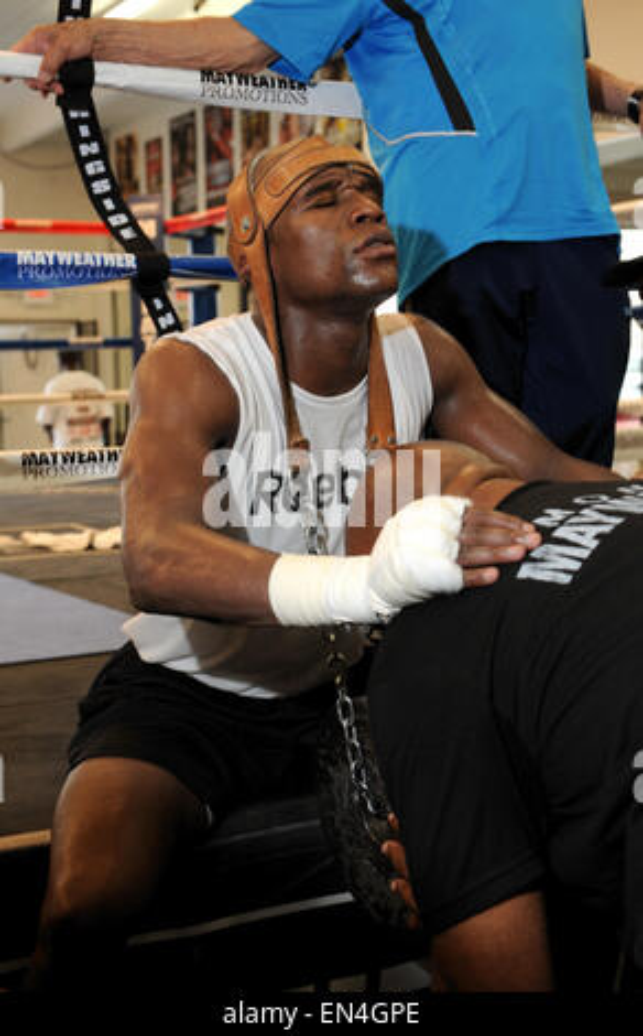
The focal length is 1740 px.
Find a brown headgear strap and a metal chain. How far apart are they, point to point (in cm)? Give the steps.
Brown headgear strap: pixel (254, 245), depth ≈ 194.7 cm
Metal chain: pixel (331, 642), depth ≈ 177.8 cm
Offset in the image plane ≈ 43.9 cm
Depth offset = 194.7 − 177.8 = 16.9 cm
Total distance = √(offset in the image plane² + depth offset²) = √(43.9² + 16.9²) = 47.0 cm
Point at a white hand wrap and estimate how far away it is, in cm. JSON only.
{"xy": [377, 572], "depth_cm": 151.8}
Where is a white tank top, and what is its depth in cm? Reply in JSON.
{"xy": [274, 503], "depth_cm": 191.3}
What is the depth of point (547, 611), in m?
1.422
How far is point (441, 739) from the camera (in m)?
1.447
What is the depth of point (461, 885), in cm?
144.8
